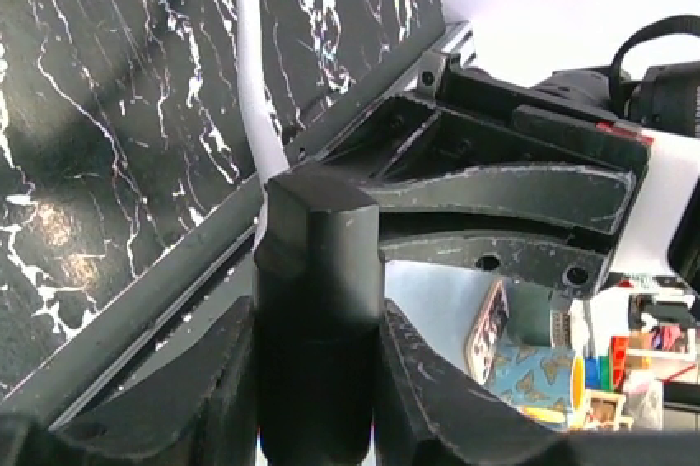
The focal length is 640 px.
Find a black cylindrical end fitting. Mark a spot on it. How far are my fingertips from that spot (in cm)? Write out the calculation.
Where the fingertips would meet: at (313, 307), depth ≈ 14.9 cm
Black cylindrical end fitting: at (317, 259), depth ≈ 11.1 cm
Ahead = object depth − fingertip depth = 11.1 − 14.9 = -3.8 cm
Right of the fingertips ≈ 0.1 cm
Down from the fingertips ≈ -1.3 cm
Total distance = √(ahead² + right² + down²) = √((-3.8)² + 0.1² + (-1.3)²) = 4.0 cm
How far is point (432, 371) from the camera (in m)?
0.098
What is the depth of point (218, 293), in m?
0.434
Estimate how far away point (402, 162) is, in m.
0.236
